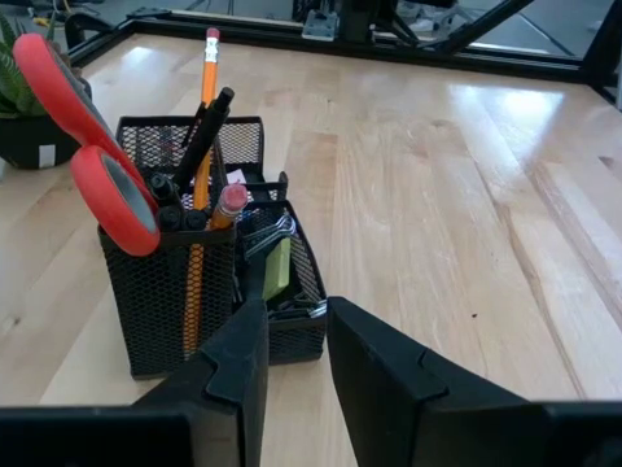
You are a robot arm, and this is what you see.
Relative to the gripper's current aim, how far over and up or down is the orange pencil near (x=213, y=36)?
Move 3.5 cm left and 8.2 cm up to align with the orange pencil near (x=213, y=36).
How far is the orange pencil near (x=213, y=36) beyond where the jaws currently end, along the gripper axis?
16.7 cm in the pointing direction.
